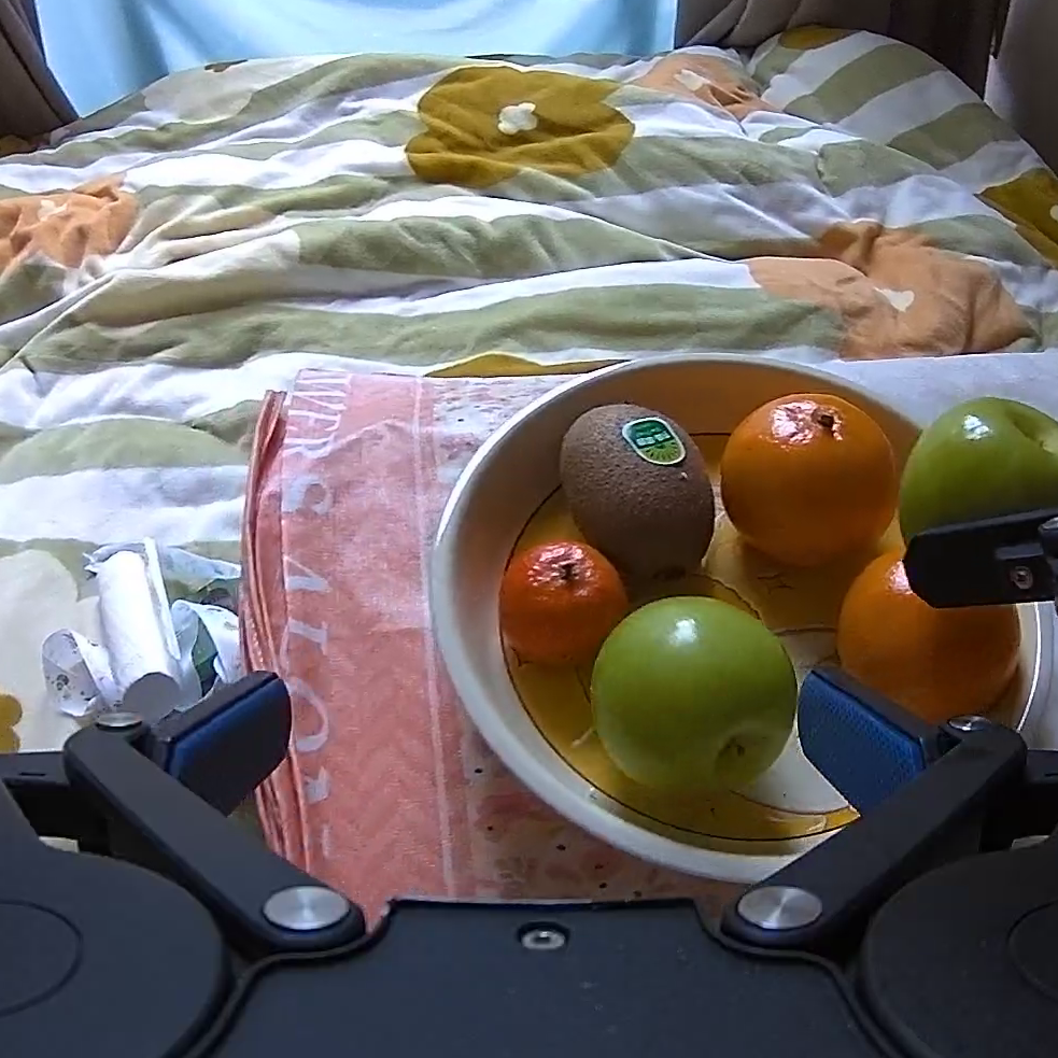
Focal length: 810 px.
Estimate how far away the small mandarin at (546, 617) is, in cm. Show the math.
Physical span ≈ 3.9 cm
Opposite edges: (519, 658), (593, 549)
Apparent span = √((593 - 519)² + (658 - 549)²) = 132 px
Distance from the camera = focal length · physical span / apparent span = 810 · 3.9 / 132 = 23.9 cm
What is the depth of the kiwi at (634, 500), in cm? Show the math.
Physical span ≈ 4.6 cm
Opposite edges: (573, 521), (709, 477)
Apparent span = √((709 - 573)² + (521 - 477)²) = 143 px
Distance from the camera = focal length · physical span / apparent span = 810 · 4.6 / 143 = 26.1 cm
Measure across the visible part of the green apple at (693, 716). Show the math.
Physical span ≈ 5.1 cm
Opposite edges: (693, 596), (693, 798)
Apparent span = 798 - 596 = 202 px
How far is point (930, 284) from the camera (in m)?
0.70
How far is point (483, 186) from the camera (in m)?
0.82
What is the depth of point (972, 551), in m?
0.15
